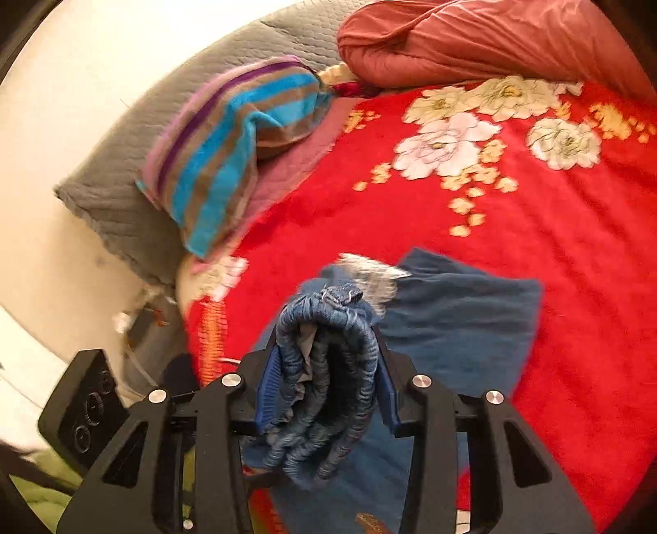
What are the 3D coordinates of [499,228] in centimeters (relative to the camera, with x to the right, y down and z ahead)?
(15.0, -3.6, 17.9)

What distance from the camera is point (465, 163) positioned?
24.2 centimetres

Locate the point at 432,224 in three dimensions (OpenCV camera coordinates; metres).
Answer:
(0.104, -0.044, 0.229)

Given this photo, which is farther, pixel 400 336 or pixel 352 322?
pixel 400 336

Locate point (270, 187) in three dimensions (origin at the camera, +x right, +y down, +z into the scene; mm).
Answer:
(-138, -204, 590)

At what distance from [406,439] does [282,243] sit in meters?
0.338

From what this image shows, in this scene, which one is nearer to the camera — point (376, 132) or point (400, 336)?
point (400, 336)

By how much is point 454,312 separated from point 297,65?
761mm

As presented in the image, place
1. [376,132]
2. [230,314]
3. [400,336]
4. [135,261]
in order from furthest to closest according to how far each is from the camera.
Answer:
[135,261]
[376,132]
[230,314]
[400,336]

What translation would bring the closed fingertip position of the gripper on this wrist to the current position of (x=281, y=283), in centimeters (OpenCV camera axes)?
(-6.1, -1.8, 20.3)

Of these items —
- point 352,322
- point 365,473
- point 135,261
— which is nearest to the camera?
point 352,322

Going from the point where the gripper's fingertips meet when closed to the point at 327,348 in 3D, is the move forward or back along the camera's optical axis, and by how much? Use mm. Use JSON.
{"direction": "back", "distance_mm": 22}

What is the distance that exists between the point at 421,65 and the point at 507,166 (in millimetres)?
431

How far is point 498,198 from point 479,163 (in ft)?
0.214

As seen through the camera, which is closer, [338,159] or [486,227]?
[486,227]

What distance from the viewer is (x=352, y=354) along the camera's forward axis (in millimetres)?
103

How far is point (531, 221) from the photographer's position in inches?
6.32

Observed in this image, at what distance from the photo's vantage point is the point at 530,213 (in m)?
0.164

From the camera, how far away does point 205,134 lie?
0.495 meters

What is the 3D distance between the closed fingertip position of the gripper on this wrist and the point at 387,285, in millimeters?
76

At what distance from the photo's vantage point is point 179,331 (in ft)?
2.367

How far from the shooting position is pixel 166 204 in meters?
0.549

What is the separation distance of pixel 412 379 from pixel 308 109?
2.177ft

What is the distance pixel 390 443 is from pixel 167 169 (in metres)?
0.686

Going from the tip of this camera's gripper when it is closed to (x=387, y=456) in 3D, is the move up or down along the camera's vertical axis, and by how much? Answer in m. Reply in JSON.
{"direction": "down", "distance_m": 0.079}

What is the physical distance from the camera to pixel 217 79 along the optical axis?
50.0 centimetres

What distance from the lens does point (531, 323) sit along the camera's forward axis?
0.113 meters
